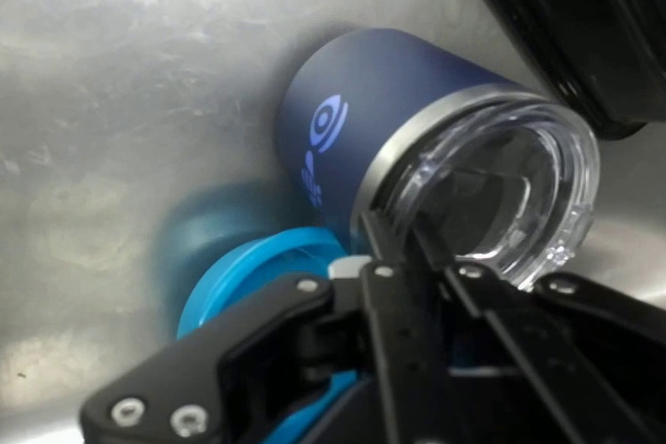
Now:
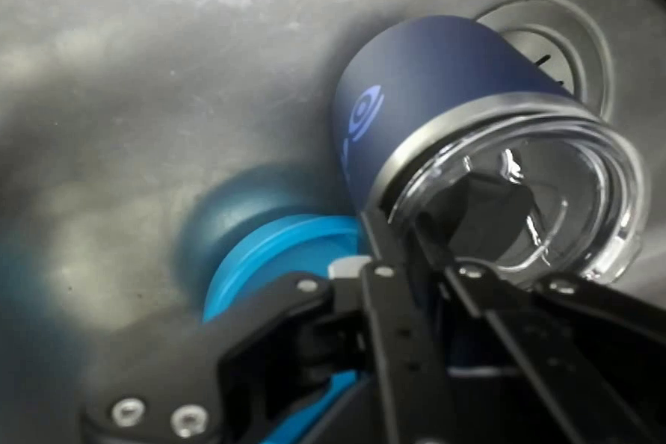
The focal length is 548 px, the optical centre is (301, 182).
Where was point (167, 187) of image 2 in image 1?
[30, 179]
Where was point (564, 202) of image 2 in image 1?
moved
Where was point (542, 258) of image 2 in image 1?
hidden
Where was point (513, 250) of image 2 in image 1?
hidden
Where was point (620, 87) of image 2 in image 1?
hidden
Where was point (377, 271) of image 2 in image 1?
on the gripper
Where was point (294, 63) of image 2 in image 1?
[194, 74]
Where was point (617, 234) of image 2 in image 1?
moved
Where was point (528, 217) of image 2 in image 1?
hidden
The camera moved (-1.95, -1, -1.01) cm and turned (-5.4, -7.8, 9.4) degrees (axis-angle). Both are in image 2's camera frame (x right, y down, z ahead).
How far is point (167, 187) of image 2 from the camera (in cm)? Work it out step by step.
Match in image 1: (30, 179)
Lens distortion: small
With the camera's turn undone = (30, 179) rotated by (5.4, 7.8, -9.4) degrees = (116, 165)
Parallax in x = 116 - 167 = -51 px
Pixels from centre = 116 - 301 = -185 px
Depth = (focal length · move right - pixels from centre · move ahead) / parallax = (548 · (-1.95) - (-185) · (-1.01)) / (-51) = (-1068.6 - 186.85) / (-51) = -1255.45 / (-51) = 24.6 cm
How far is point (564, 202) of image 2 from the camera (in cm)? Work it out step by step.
Match in image 1: it moved, so can't triangulate
Depth by eye ≈ 19.2 cm
